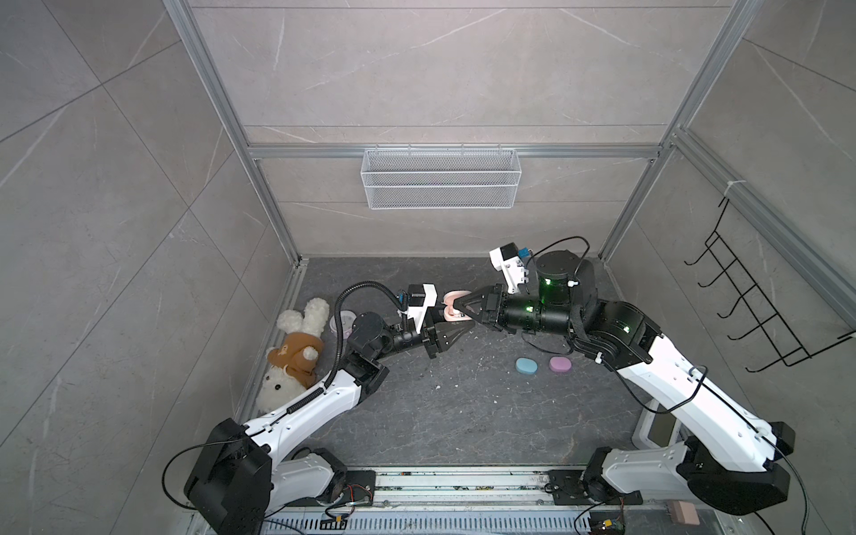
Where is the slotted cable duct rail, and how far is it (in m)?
(464, 501), 0.741 m
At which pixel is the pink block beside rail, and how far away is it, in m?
(681, 512), 0.701 m
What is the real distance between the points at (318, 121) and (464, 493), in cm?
101.2
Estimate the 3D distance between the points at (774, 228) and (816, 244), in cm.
6.3
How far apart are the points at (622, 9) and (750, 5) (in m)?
0.263
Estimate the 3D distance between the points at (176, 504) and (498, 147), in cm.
98.7
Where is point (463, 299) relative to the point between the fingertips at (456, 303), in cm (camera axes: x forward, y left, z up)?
-1.7, -1.1, 0.9
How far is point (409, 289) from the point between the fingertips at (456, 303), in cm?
8.8
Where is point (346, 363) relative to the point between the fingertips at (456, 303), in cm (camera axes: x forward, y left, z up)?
1.6, 20.2, -11.0
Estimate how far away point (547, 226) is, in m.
1.164
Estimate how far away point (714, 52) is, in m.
0.760
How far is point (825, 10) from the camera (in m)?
0.572
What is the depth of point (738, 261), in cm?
71.8
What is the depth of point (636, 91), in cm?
83.4
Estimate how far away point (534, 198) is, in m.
1.070
